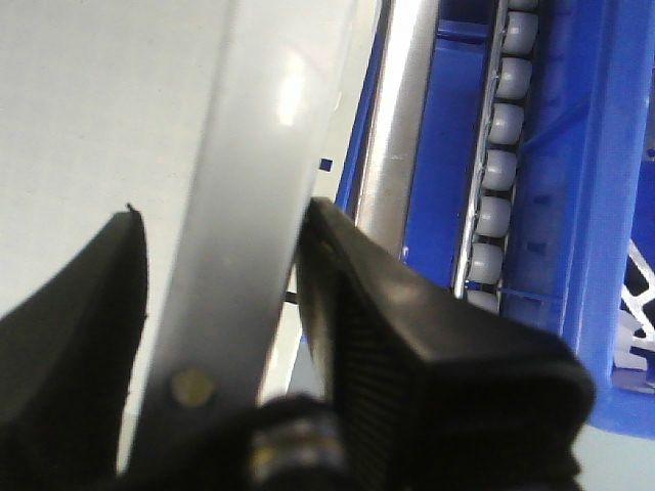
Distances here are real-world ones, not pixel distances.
dist the point at (165, 203) to the point at (174, 473) = 261 millimetres.
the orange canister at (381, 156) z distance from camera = Can't see any orange canister.
range to the point at (132, 311) = 101 millimetres.
the metal bar at (394, 102) distance from viewpoint = 342 millimetres.
